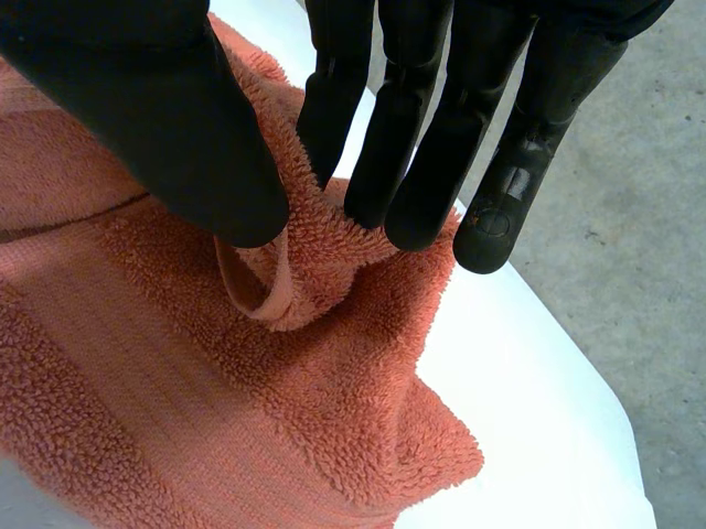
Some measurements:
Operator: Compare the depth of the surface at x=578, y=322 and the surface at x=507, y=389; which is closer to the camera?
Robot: Going with the surface at x=507, y=389.
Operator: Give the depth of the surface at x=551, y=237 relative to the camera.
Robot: About 59.3cm from the camera.
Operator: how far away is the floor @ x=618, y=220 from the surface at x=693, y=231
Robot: My estimate is 8.0cm.
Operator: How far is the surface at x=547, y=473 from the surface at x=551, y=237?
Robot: Roughly 34.1cm in a straight line.
